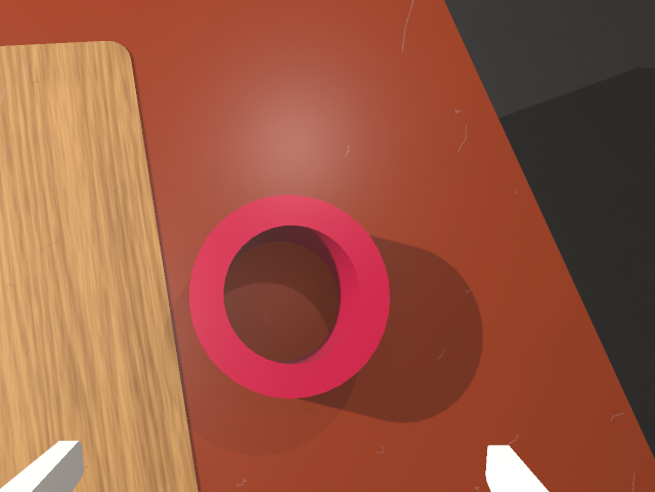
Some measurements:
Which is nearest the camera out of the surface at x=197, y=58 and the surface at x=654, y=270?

the surface at x=197, y=58

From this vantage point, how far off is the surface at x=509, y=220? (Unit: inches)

15.3 inches

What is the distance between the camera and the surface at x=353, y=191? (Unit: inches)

14.3 inches

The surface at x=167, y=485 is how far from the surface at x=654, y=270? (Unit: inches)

47.3 inches

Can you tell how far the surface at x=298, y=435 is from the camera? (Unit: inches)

12.8 inches

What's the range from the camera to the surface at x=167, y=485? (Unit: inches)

11.9 inches

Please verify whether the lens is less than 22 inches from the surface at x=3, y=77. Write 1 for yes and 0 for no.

1

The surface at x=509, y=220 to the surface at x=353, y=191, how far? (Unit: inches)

4.7 inches

